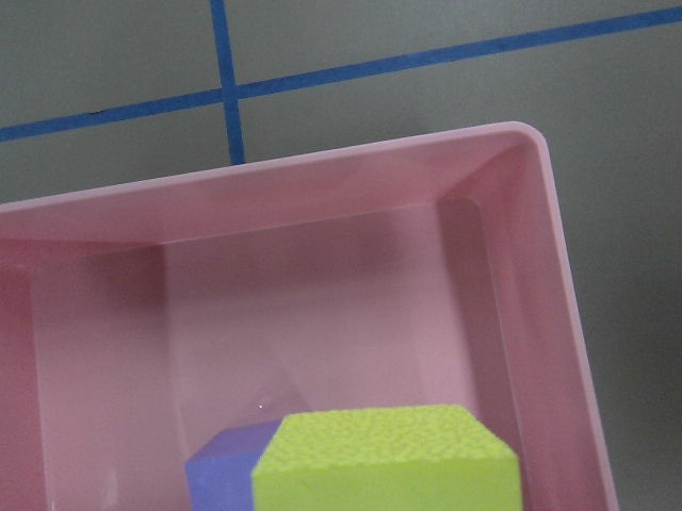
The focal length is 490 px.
Q1. For this image, is point (234, 269) less than 0.2 metres away from the camera? True or false?
A1. False.

Q2. i need the depth for point (279, 157)
A2. 0.329 metres.

Q3. How far away from the viewer does point (126, 138) sit?
A3. 0.340 metres.

Q4. Measure the straight-line distance from point (389, 19) to point (621, 142).
A4. 0.171 metres.

Q5. Point (253, 52): more than 0.6 metres from the lens or not? True or false?
A5. False.

Q6. Work out how far point (621, 142) is from the camera's viewpoint.
A6. 0.311 metres.

Q7. what is distance of point (389, 19) to the camera
A7. 0.332 metres.

